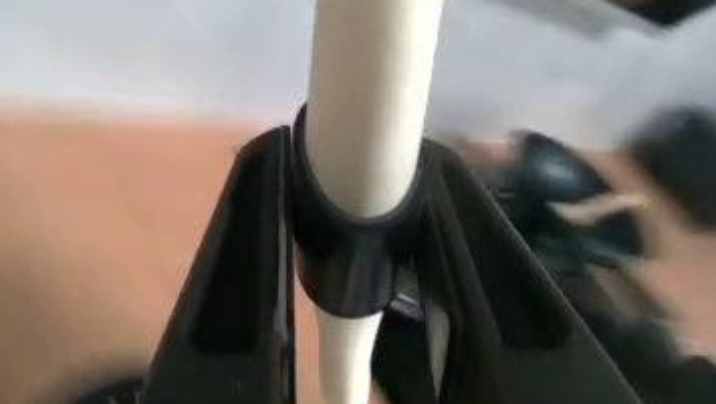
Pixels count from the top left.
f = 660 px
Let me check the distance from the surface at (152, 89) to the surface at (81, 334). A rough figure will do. 35cm
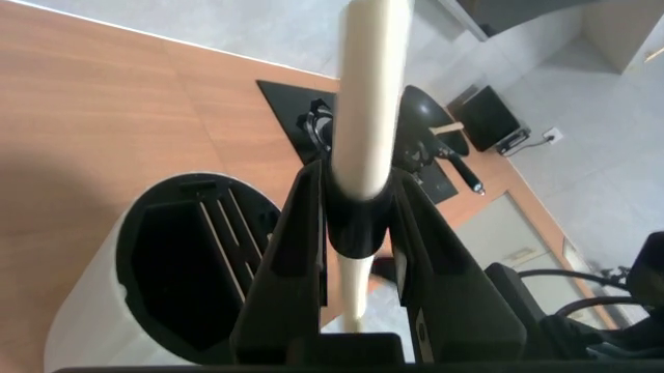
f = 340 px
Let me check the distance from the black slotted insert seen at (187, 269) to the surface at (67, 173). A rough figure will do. 26cm
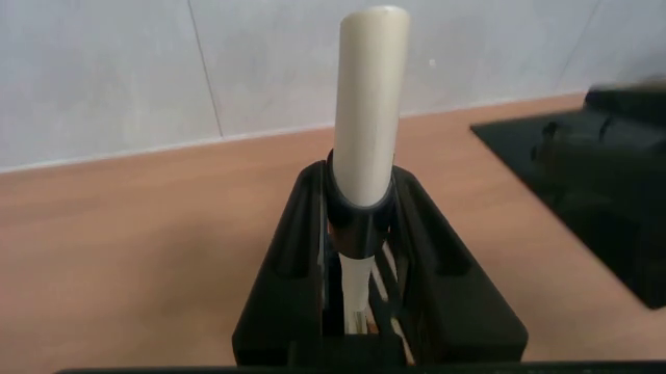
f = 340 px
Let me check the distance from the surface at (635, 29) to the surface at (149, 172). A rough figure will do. 106cm
